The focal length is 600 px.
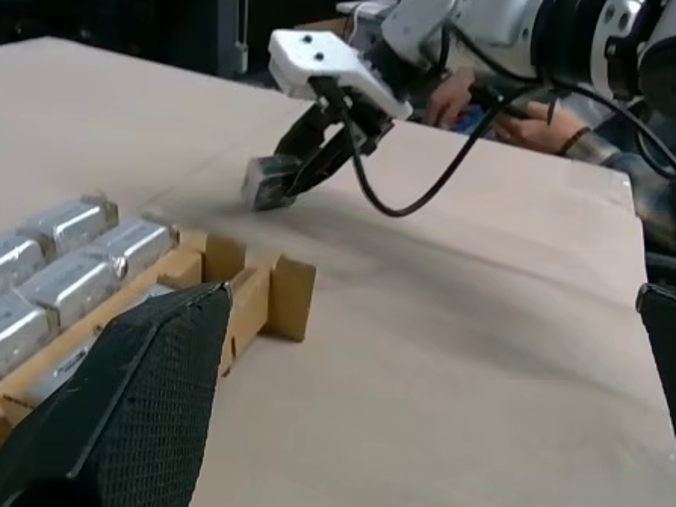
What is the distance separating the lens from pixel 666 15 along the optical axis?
0.300m

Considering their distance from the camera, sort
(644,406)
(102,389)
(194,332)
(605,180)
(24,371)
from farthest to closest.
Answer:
(605,180), (644,406), (24,371), (194,332), (102,389)

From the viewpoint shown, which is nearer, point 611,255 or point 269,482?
point 269,482

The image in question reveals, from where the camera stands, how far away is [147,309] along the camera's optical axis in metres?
0.084

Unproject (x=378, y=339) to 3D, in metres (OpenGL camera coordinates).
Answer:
(0.025, -0.053, -0.363)

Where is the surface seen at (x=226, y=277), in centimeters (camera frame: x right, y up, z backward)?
(-6.6, -1.5, -35.8)

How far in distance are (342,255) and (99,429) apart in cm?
38.1

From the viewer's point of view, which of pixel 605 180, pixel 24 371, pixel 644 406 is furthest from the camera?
pixel 605 180

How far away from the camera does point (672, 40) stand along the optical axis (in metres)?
0.288

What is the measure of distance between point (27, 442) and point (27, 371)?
22.9 centimetres

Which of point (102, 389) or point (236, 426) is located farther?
point (236, 426)

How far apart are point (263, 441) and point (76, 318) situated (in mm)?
108

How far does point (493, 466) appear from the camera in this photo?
288 mm

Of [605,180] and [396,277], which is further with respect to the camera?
[605,180]

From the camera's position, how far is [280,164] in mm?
466

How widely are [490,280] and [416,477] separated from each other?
19.5 centimetres

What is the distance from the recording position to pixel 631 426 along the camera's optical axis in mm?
320

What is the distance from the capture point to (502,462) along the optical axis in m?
0.291

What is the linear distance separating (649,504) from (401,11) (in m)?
0.340

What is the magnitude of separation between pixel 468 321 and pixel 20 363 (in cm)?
25.5

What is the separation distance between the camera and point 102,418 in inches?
2.45

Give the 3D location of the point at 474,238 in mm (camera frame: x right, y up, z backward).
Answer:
(113, 12, -487)

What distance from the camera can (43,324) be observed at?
0.276 meters
